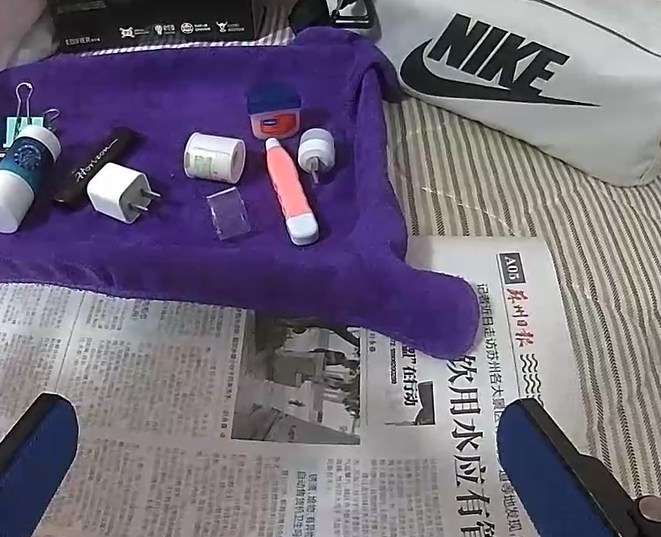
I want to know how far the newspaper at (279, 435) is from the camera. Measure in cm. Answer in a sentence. The z-distance from the camera to the newspaper at (279, 435) is 22.1 cm.
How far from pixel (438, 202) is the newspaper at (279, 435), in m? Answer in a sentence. The distance from the newspaper at (279, 435) to pixel (438, 202) is 0.178 m.
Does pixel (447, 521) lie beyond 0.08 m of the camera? Yes.
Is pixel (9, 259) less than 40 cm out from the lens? Yes.
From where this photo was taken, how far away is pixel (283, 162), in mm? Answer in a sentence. In this image, the depth of pixel (283, 162) is roughly 304 mm.
